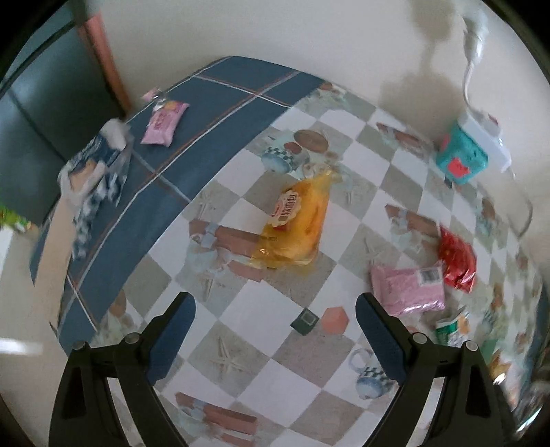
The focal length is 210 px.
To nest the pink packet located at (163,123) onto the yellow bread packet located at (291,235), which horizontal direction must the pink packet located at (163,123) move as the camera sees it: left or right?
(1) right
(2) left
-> 1
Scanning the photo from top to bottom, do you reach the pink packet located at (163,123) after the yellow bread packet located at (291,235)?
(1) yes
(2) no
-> 2
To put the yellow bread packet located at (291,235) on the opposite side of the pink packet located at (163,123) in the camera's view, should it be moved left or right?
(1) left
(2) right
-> 1
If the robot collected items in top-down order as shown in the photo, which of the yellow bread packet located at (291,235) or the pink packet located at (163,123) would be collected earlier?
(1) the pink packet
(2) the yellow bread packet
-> 1
